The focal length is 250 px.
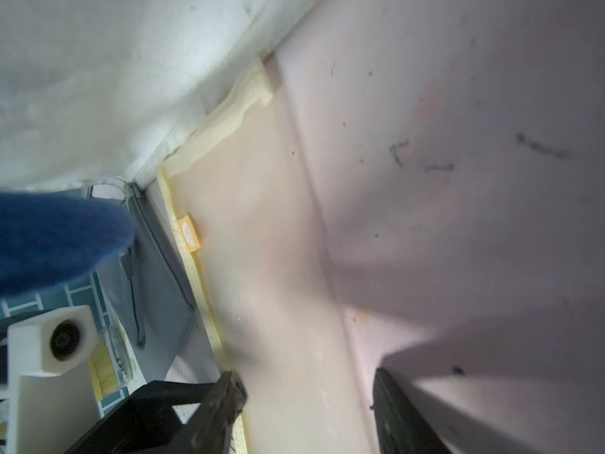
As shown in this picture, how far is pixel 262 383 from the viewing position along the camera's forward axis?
14.7 cm

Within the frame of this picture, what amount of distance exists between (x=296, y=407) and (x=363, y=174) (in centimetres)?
11.5

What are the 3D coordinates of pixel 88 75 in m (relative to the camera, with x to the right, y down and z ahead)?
(-0.062, -0.041, 0.074)

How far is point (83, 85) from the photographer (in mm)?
77

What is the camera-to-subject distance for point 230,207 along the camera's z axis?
0.127 meters

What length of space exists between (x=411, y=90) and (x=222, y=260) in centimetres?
11.8

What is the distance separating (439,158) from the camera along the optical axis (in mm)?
68

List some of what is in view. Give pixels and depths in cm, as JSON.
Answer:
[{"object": "pouch", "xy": [278, 275], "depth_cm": 11.6}]

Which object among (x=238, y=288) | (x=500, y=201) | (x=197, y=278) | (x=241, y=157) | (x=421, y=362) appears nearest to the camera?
(x=500, y=201)

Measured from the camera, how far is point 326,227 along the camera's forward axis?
3.70 inches

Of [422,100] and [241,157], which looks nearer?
[422,100]

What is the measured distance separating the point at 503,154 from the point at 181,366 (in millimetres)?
280

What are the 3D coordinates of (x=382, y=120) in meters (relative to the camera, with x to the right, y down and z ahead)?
(0.023, -0.028, 0.075)

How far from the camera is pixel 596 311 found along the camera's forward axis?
0.054m

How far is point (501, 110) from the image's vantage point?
0.192 ft

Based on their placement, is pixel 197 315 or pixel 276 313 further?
pixel 197 315

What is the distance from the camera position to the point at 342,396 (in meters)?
0.107

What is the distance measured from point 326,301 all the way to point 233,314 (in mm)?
74
